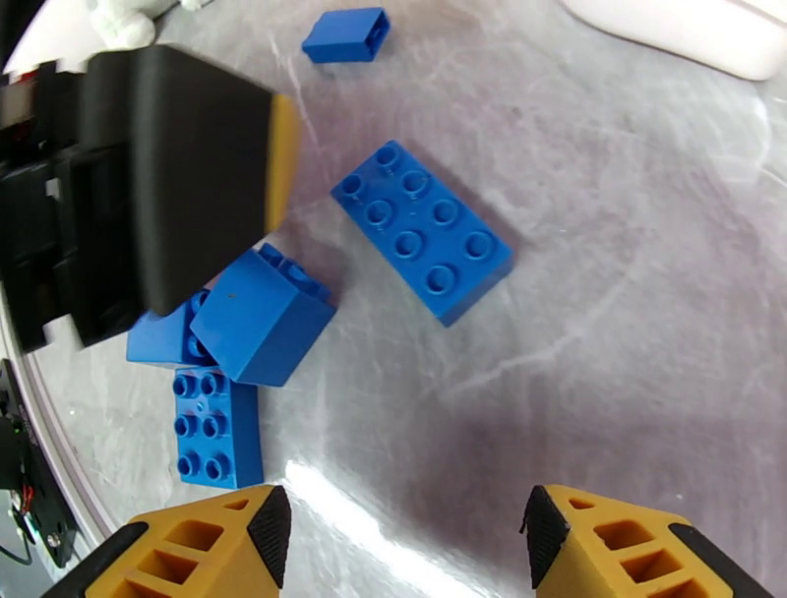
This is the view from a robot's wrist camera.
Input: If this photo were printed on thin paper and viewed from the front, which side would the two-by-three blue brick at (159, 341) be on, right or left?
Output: left
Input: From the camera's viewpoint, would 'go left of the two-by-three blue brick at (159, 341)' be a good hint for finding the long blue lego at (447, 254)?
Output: no
